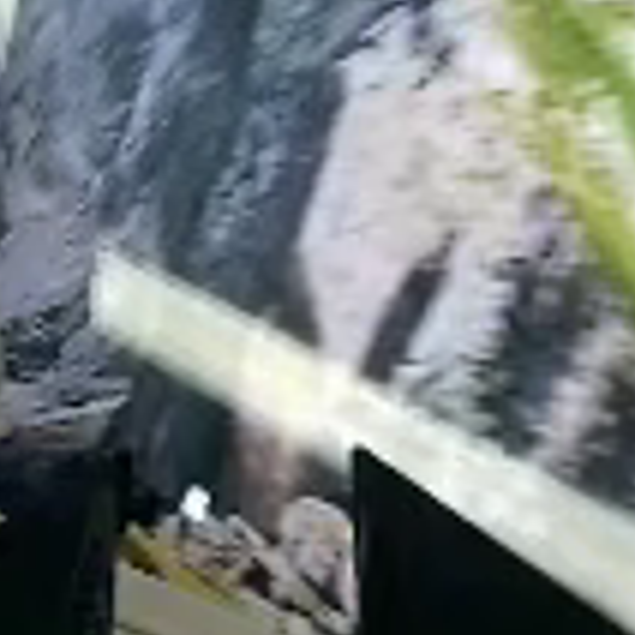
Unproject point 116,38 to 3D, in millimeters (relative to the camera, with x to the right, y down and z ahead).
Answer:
(-54, -75, 366)

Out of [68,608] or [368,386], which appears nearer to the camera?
[68,608]

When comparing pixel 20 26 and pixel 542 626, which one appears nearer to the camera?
pixel 542 626

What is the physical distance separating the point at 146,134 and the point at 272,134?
0.04m

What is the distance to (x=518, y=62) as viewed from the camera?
30.0cm

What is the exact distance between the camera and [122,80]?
366mm

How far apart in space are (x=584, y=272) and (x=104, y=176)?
0.14m

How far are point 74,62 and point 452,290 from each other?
0.13 m

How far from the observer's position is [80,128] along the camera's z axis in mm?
375

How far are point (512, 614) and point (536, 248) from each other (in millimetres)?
183

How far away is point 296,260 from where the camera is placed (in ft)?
1.10

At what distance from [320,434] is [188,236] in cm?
6.4

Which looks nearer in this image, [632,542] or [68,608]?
[68,608]

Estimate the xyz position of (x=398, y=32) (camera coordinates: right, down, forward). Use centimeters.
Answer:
(1.8, -6.5, 31.7)

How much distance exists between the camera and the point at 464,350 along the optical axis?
12.18 inches

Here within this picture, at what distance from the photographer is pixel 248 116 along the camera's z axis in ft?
1.12

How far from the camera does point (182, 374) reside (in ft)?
1.17

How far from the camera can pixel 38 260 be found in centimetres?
38.7

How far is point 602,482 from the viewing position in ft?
0.96

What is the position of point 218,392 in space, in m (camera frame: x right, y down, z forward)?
(-0.025, 0.019, 0.350)

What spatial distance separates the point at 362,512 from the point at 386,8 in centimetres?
19.0
